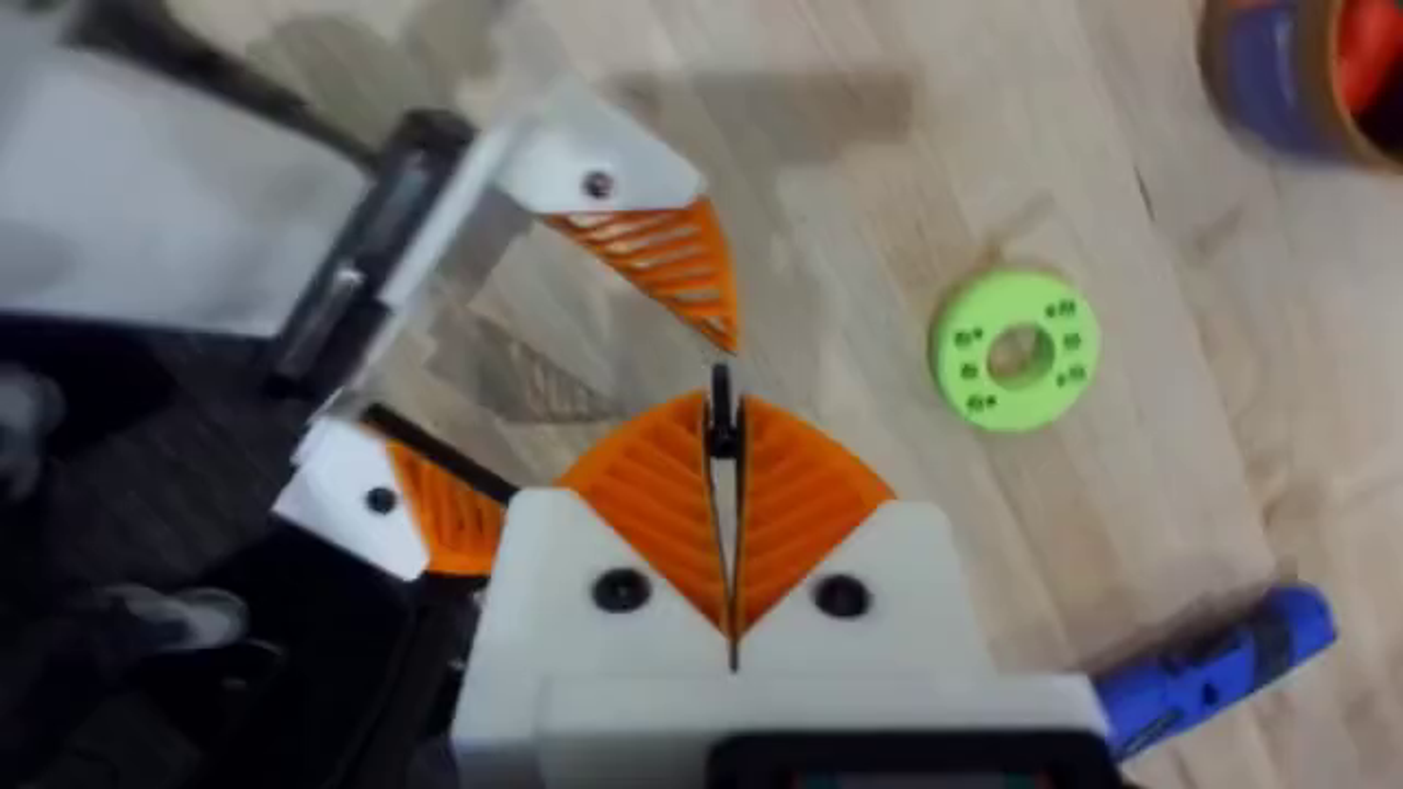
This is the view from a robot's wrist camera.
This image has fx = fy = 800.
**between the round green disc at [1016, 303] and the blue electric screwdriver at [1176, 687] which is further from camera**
The blue electric screwdriver.

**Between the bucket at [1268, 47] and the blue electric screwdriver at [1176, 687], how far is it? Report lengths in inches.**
About 14.5 in.

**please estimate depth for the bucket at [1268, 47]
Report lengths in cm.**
About 35.2 cm.

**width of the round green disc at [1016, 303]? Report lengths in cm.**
About 8.7 cm.

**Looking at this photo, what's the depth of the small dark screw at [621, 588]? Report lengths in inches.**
About 5.6 in.

